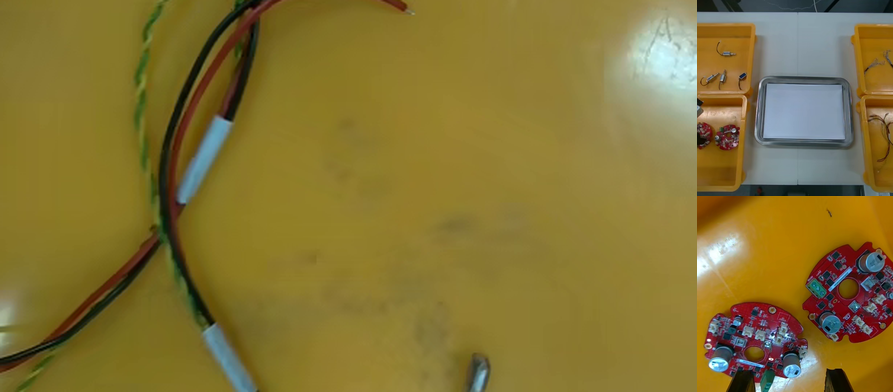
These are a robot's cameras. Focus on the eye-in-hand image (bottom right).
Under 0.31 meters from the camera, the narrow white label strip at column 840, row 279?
yes
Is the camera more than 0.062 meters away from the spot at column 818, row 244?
yes
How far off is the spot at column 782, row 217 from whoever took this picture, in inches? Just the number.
5.3
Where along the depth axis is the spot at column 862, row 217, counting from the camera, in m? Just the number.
0.146
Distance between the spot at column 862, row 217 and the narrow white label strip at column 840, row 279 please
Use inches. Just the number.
2.3
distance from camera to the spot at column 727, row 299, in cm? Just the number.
14.3
